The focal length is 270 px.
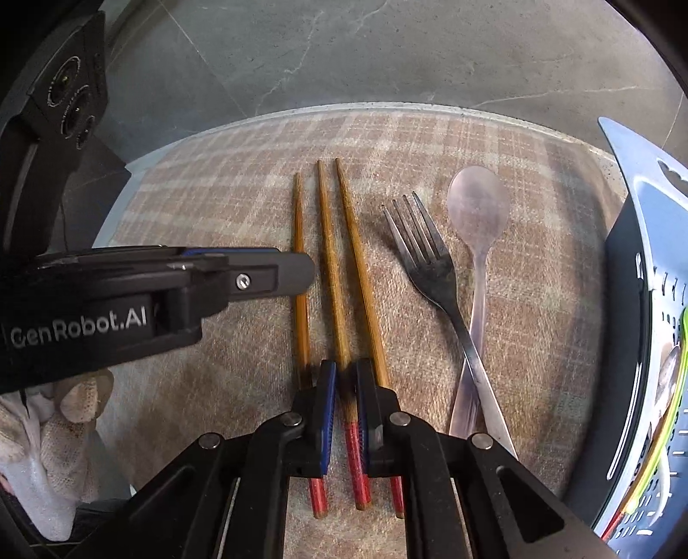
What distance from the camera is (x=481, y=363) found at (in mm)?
106

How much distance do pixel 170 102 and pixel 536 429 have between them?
63.0 cm

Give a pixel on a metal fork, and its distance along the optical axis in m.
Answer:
(434,267), 0.127 m

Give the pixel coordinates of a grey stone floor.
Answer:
(344, 52)

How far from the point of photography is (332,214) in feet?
0.52

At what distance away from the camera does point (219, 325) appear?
0.16m

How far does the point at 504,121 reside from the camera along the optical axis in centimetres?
19.9

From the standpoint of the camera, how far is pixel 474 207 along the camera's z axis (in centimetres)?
13.2

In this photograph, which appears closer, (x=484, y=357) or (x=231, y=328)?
(x=484, y=357)

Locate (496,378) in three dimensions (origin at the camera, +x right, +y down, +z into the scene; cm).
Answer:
(6.9, 3.7, 10.3)

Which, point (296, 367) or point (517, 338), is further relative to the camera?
point (296, 367)

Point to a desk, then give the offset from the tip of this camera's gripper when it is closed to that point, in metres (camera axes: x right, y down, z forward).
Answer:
(387,105), offset (0.049, -0.262, 0.120)

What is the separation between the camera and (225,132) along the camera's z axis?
0.26m

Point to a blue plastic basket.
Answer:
[637, 267]

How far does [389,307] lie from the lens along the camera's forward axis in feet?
0.42

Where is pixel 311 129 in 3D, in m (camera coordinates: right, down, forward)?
(-0.030, -0.150, 0.201)

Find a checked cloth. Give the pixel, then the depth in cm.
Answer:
(215, 207), 19.8 cm

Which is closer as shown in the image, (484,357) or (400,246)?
(484,357)

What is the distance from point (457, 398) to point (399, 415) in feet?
0.15

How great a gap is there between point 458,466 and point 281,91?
41.1 cm

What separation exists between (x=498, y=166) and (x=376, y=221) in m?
0.09

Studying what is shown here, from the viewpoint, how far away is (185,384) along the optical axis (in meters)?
0.15
